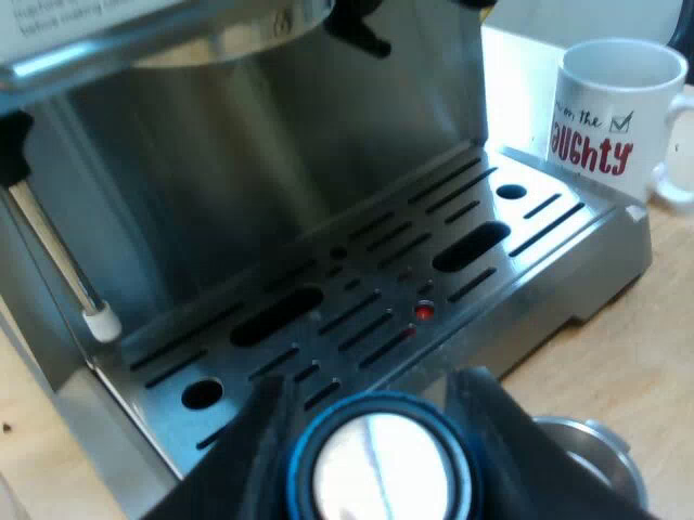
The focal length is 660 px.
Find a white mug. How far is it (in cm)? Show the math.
Pixel: (618, 118)
Edges: (556, 79), (670, 132)
Span in the image = √((670 - 556)² + (132 - 79)²) = 126 px
Physical span ≈ 8.2 cm
Distance from the camera = focal length · physical span / span in the image = 660 · 8.2 / 126 = 43.0 cm
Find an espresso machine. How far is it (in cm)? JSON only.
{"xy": [325, 218], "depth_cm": 38.9}
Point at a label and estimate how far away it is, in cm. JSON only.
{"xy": [54, 22], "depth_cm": 14.3}
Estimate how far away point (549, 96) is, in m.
0.612
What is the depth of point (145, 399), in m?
0.302
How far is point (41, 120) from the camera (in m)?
0.257
